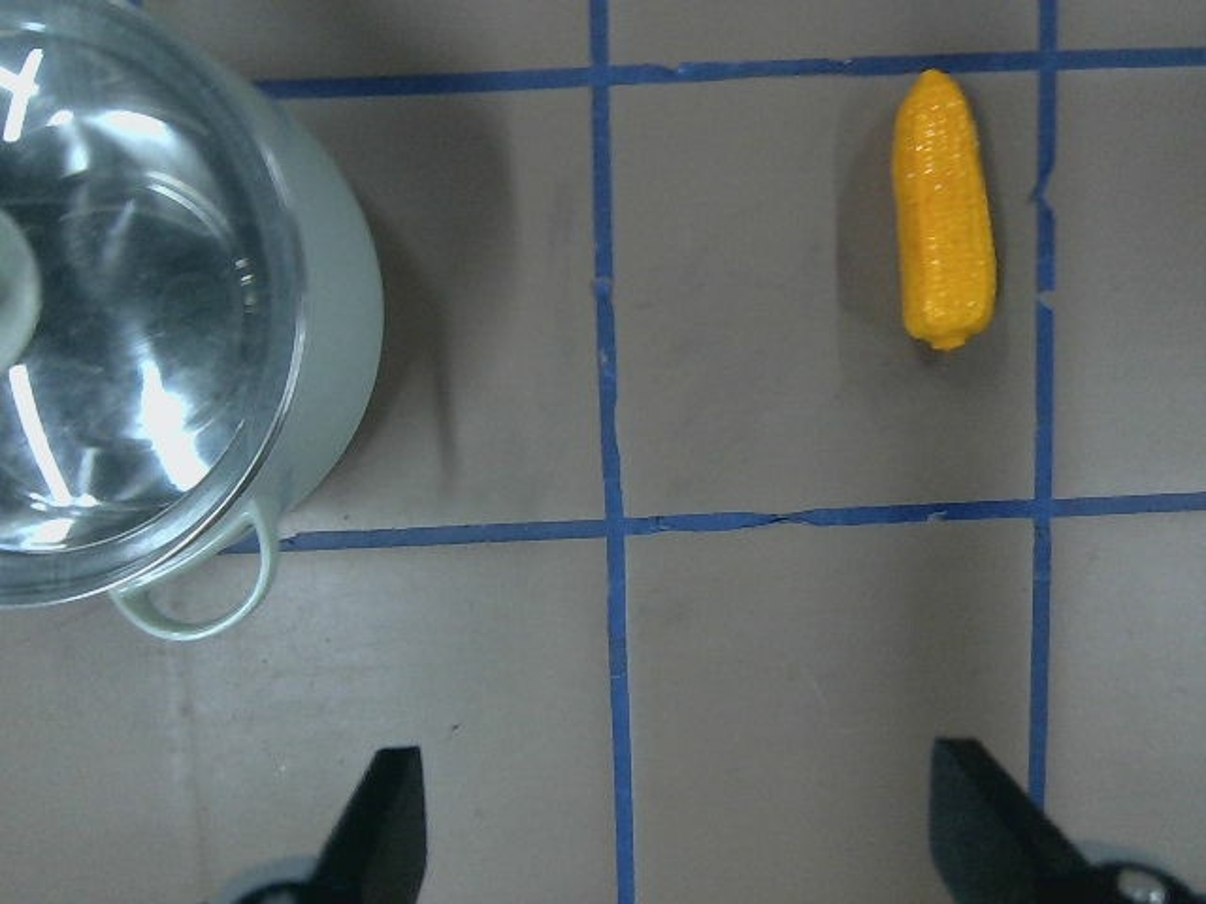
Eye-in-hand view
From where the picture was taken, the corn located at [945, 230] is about 42.9 cm away.
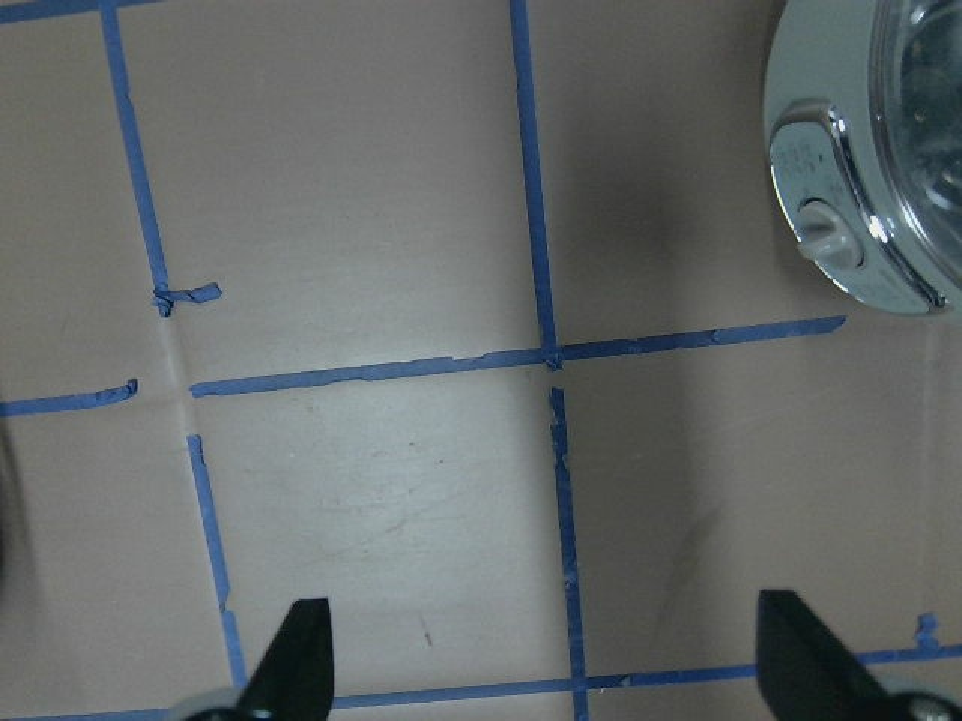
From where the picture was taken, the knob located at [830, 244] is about 34.2 cm away.
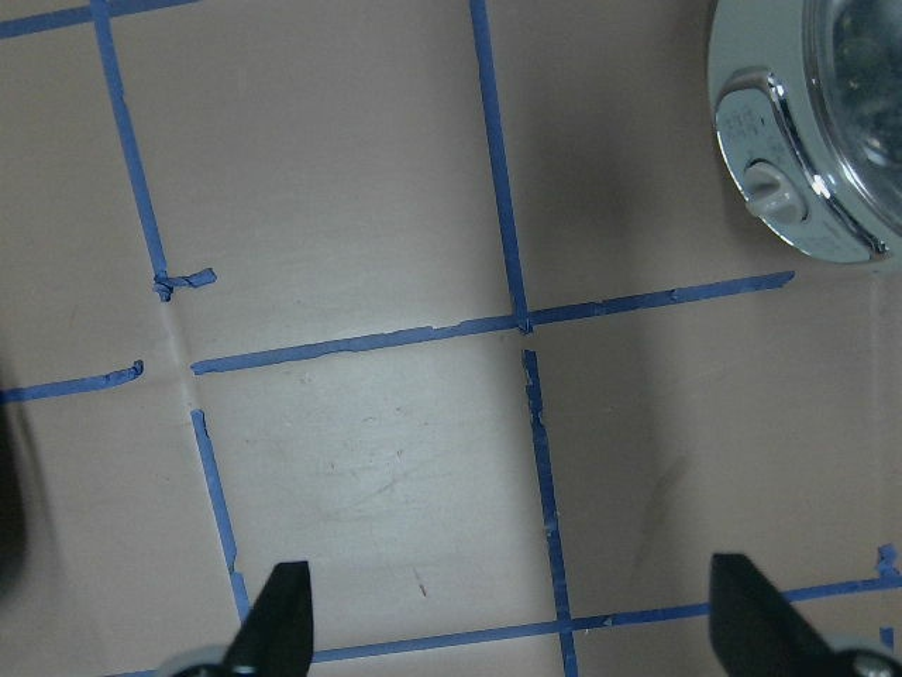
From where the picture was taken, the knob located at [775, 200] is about 34.8 cm away.
